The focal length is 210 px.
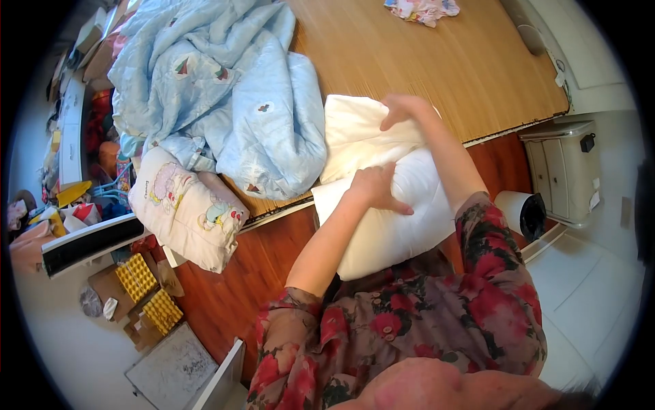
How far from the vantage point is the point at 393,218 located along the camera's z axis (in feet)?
1.366

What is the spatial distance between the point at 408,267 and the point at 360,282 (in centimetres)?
11.9

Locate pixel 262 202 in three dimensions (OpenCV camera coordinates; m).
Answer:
(-0.209, -0.034, 0.624)

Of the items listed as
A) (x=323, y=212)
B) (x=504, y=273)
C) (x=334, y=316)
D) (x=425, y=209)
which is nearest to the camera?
(x=504, y=273)

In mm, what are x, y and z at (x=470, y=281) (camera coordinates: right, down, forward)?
(186, 91, 224)

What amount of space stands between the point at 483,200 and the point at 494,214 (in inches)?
1.40

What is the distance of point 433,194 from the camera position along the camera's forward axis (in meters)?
0.394

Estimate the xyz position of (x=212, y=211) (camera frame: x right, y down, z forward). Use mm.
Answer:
(-308, -4, 489)

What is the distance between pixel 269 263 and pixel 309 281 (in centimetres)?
86.8

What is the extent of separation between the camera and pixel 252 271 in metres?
1.167

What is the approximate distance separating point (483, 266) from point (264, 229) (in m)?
1.023

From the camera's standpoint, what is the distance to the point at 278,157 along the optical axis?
433 millimetres

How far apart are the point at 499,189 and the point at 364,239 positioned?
3.305 ft

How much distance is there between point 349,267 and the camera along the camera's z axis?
42.9cm

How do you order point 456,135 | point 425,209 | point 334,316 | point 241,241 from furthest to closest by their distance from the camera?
point 241,241, point 456,135, point 425,209, point 334,316

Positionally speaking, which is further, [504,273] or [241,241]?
[241,241]

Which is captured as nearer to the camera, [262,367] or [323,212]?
[262,367]

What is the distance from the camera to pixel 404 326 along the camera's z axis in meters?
0.238

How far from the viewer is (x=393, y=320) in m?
0.259

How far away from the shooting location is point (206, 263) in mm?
501

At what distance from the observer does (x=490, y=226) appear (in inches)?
9.22

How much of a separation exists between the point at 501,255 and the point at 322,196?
36.5 cm
